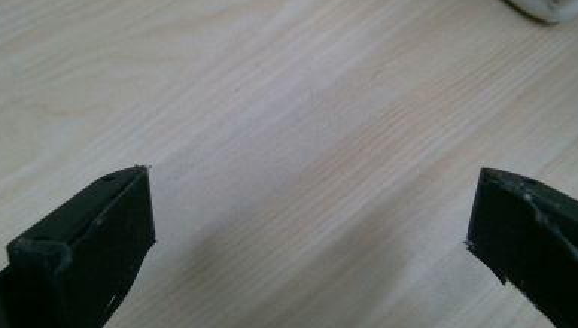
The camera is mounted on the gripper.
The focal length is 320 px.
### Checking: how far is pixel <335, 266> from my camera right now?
It's roughly 4.6 inches from the lens.

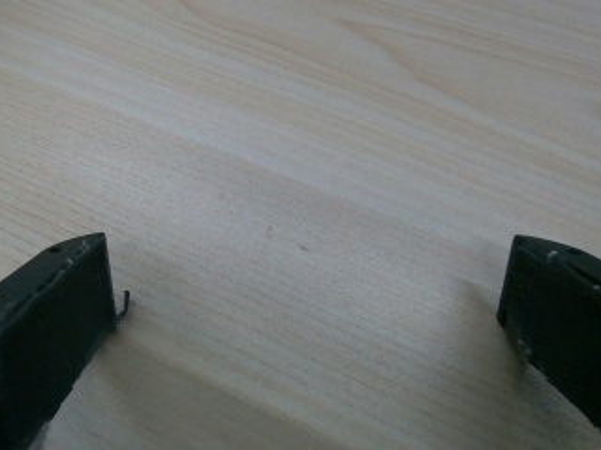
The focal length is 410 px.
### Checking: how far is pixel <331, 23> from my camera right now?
It's roughly 5.8 inches from the lens.

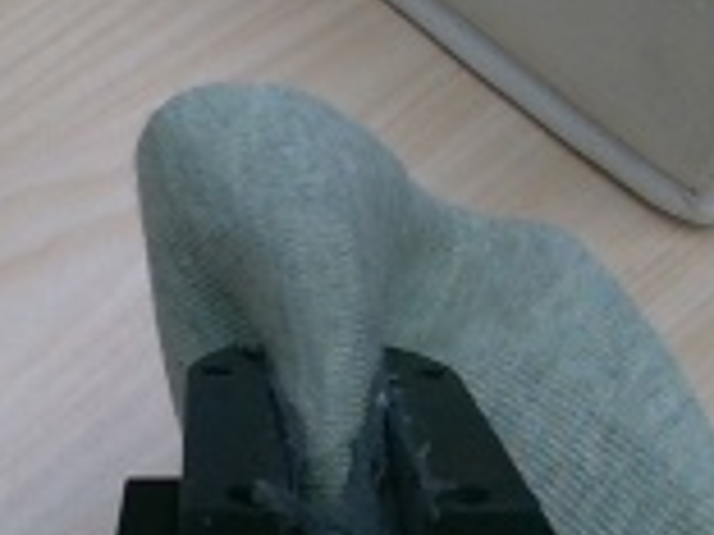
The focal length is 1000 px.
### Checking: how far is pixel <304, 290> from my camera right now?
It's roughly 4.3 inches from the lens.

